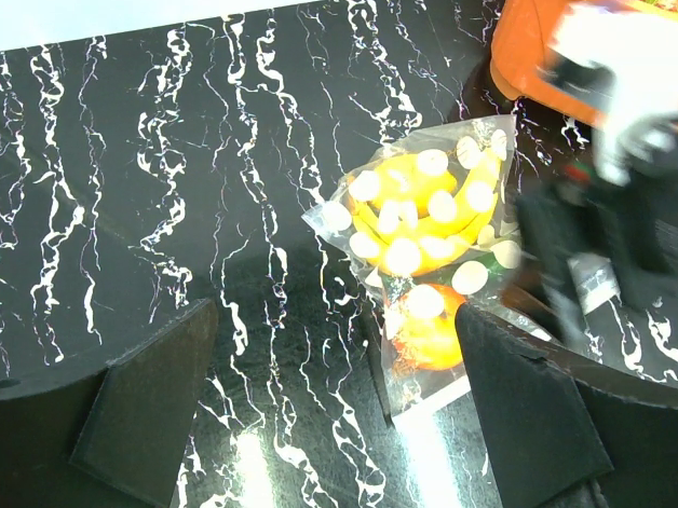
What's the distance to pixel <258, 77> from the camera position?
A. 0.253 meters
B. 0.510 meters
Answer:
B.
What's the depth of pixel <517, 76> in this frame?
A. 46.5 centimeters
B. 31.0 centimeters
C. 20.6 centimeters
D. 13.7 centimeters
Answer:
A.
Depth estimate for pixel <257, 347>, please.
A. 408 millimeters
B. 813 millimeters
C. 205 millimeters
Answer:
A.
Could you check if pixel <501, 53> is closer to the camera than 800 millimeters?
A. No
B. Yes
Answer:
B.
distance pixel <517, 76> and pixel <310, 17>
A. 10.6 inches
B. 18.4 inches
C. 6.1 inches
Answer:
A.
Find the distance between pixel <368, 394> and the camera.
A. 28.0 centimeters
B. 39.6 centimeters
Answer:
B.
